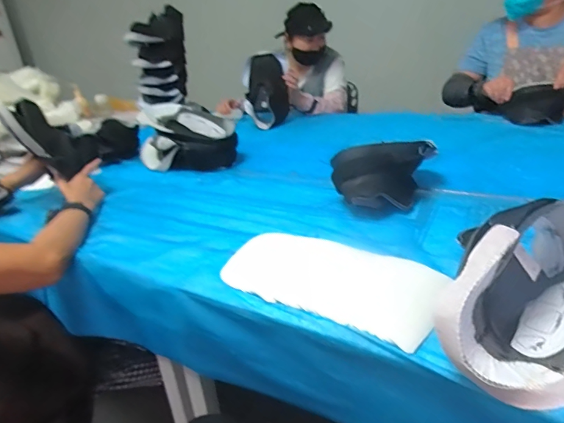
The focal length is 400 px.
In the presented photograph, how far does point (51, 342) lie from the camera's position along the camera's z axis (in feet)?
3.048

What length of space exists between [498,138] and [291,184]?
61.9cm

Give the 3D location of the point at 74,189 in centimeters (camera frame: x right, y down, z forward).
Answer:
(-51.7, -5.4, 96.4)

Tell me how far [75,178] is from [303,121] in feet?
3.013

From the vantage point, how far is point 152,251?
739 mm

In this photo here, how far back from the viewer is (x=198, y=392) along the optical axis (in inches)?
30.51

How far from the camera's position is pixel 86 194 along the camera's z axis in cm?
97.6

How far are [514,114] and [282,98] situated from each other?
77.1cm

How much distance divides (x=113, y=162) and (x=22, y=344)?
0.635 m

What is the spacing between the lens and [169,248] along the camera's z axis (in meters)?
0.746

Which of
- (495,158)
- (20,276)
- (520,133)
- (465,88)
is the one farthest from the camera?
(465,88)

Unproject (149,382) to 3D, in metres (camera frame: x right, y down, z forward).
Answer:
(-0.394, 0.507, 1.168)

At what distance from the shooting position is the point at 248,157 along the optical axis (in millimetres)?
1209

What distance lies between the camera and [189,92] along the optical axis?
206.6cm

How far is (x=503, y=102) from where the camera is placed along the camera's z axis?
1.351 m

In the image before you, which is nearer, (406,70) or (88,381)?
(88,381)

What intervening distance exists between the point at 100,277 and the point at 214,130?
59.5 centimetres

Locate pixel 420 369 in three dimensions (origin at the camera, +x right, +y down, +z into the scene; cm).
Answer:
(15.9, 18.3, 48.1)

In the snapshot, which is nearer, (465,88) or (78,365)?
(78,365)

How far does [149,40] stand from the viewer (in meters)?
1.640

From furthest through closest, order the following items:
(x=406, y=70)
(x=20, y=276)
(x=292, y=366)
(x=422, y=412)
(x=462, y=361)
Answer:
(x=406, y=70), (x=20, y=276), (x=292, y=366), (x=422, y=412), (x=462, y=361)

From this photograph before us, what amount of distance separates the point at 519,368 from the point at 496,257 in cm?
12.3
